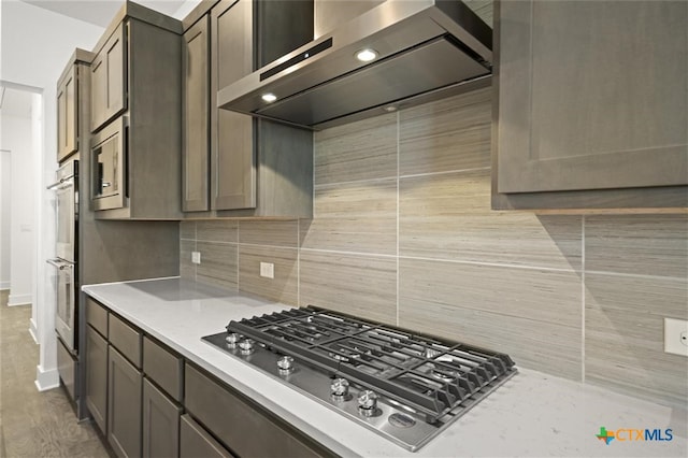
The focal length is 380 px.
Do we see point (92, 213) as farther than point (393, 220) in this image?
Yes

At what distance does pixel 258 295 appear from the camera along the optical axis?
83.8 inches

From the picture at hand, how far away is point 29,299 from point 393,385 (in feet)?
24.0

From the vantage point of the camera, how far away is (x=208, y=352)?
4.08 feet

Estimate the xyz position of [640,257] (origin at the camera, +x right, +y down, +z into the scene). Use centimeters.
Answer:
(70, 7, 92)

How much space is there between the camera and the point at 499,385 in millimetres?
986

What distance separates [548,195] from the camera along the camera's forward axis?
0.79 m

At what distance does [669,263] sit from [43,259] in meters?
3.99

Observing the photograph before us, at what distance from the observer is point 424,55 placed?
1.01 metres

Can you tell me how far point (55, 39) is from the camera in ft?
10.0

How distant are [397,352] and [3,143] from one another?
7.85m

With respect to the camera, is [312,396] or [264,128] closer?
[312,396]

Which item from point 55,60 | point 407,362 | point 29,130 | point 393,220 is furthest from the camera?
point 29,130

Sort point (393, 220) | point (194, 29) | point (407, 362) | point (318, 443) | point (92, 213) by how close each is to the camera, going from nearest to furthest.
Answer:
point (318, 443) → point (407, 362) → point (393, 220) → point (194, 29) → point (92, 213)

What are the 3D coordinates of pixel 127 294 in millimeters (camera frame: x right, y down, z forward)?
(-1270, 381, 2256)

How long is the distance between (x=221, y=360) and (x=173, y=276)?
6.23 ft

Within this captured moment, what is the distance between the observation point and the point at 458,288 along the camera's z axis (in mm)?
1271

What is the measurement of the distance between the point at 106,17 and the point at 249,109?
2.54 meters

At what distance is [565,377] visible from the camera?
1038 millimetres

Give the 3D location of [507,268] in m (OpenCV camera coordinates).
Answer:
(0.49, 0.12, 1.15)

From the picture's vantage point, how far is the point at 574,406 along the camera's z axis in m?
0.89

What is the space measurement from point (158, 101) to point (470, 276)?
1894 millimetres

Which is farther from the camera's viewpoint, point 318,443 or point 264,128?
point 264,128
